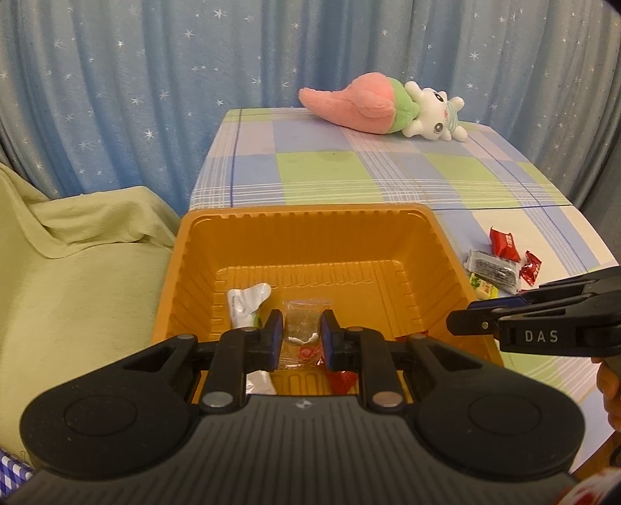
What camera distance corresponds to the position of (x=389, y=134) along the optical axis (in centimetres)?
59.1

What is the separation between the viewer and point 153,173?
81.3 cm

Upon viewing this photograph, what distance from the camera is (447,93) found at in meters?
0.73

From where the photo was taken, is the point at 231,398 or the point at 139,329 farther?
the point at 139,329

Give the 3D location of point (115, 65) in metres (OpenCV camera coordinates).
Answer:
(-0.498, -0.483, 0.537)

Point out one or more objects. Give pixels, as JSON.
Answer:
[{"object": "clear packet", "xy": [305, 322]}]

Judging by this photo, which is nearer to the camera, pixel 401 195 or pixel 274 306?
pixel 274 306

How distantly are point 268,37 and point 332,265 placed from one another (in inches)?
24.39

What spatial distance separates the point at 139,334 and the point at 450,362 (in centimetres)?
71.8

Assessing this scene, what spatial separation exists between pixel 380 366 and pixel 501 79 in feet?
3.65

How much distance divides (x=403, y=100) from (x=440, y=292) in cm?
42.5

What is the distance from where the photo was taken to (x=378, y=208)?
0.30m

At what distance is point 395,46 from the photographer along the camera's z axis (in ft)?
1.91

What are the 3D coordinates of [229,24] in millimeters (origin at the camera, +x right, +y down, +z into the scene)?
(-181, -545, 543)

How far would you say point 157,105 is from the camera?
67.1cm

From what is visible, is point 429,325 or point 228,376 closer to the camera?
point 228,376

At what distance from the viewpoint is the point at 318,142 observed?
21.28 inches

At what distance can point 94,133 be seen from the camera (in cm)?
70.2
